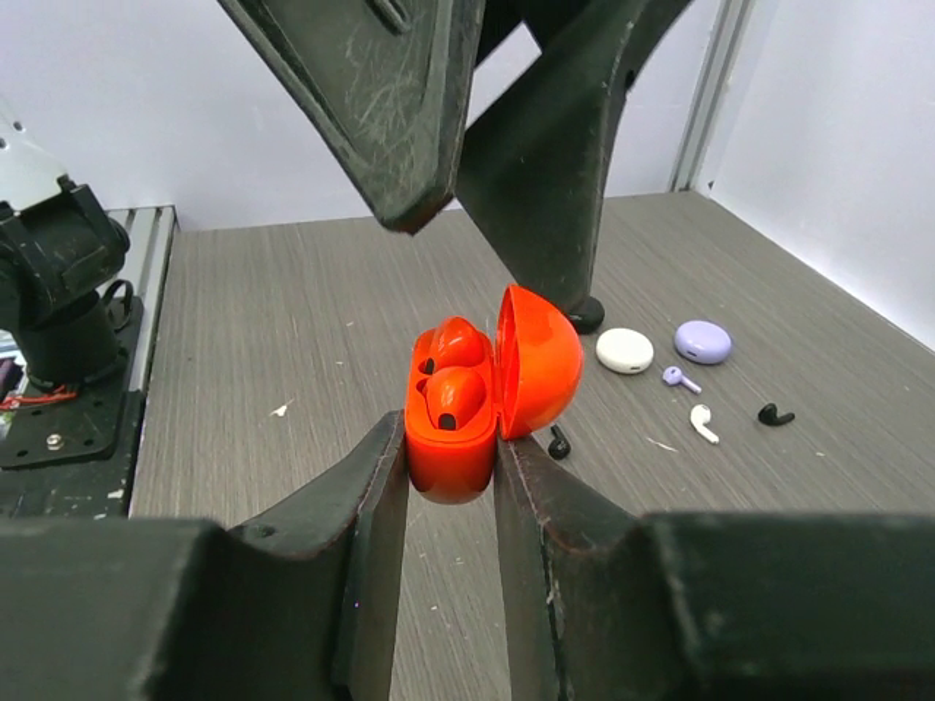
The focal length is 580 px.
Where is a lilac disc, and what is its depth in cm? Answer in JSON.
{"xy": [703, 342], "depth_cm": 50.6}
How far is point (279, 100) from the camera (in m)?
0.646
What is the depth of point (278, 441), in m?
0.417
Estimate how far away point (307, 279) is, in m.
0.589
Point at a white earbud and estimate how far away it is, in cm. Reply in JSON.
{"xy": [699, 412], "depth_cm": 45.3}
